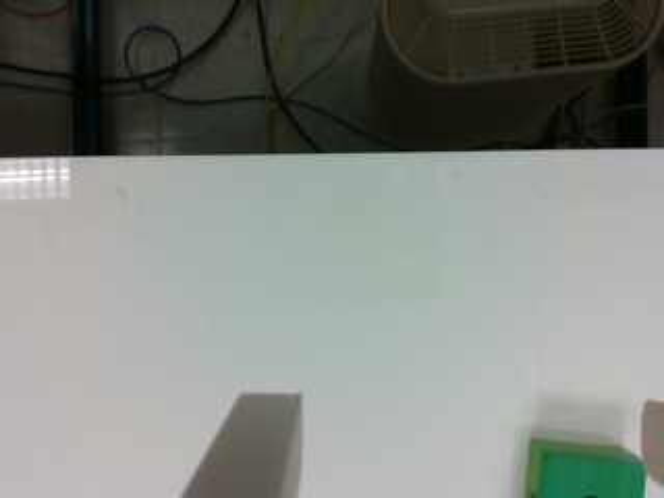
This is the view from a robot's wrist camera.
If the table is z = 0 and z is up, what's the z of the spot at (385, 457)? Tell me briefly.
It's 0.0 cm up.
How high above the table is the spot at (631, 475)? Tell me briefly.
It's 2.8 cm up.
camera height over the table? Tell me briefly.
The camera is at 39.8 cm.
